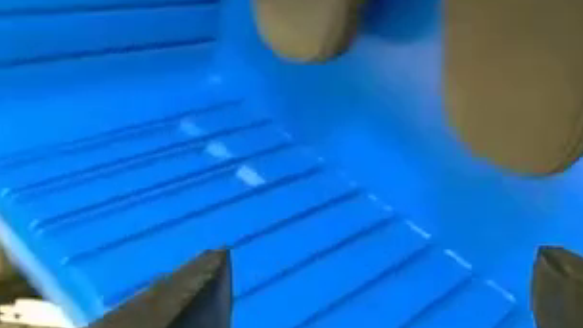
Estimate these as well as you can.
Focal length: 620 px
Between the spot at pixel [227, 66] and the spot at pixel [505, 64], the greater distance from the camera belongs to the spot at pixel [227, 66].
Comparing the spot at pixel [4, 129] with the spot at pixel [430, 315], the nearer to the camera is the spot at pixel [430, 315].
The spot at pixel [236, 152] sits 42.0 centimetres from the camera.
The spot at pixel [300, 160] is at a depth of 42.8 centimetres.
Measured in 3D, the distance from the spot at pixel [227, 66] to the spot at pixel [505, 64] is 26.0 centimetres.
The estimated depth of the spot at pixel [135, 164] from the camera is 38.7 centimetres.
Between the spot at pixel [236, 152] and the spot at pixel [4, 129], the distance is 14.0 centimetres.
